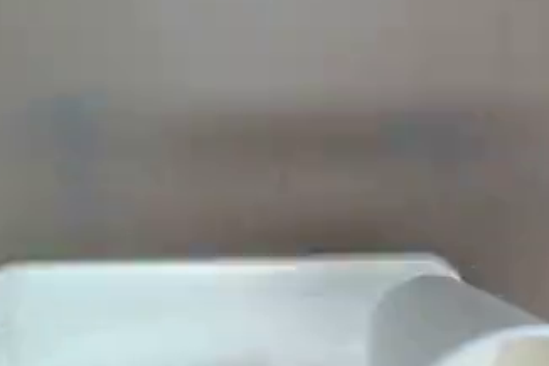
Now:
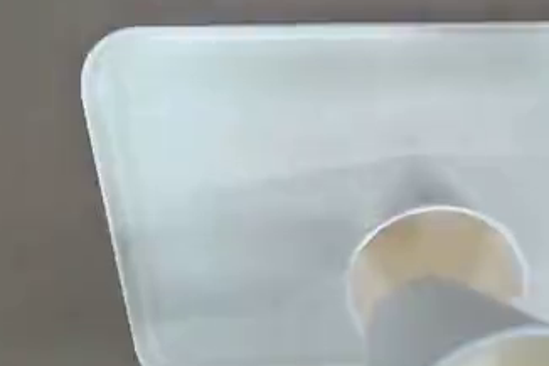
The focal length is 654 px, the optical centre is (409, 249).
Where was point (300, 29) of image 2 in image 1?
[164, 262]
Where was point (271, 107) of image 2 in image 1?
[140, 322]
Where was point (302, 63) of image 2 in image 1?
[166, 288]
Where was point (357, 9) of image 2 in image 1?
[212, 246]
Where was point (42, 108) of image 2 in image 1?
out of view
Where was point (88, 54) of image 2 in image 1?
out of view
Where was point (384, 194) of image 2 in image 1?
out of view
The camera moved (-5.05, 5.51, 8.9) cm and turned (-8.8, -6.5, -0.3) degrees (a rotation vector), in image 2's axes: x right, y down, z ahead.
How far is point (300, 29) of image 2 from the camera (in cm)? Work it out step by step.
Match in image 1: (164, 262)
Lens distortion: small
Without the rotation = (164, 262) rotated by (8.8, 6.5, 0.3) degrees = (244, 161)
Disparity in y = 161 - 29 = 132 px
Pixels from centre = 161 - 249 = -88 px
Depth = (focal length * move down - pixels from centre * move ahead) / disparity = (654 * 5.51 - (-88) * 8.9) / 132 = (3603.54 - (-783.2)) / 132 = 4386.74 / 132 = 33.2 cm
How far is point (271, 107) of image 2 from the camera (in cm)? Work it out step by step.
Match in image 1: (140, 322)
Lens distortion: small
Without the rotation = (140, 322) rotated by (8.8, 6.5, 0.3) degrees = (224, 219)
Disparity in y = 219 - 107 = 112 px
Pixels from centre = 219 - 249 = -30 px
Depth = (focal length * move down - pixels from centre * move ahead) / disparity = (654 * 5.51 - (-30) * 8.9) / 112 = (3603.54 - (-267)) / 112 = 3870.54 / 112 = 34.6 cm
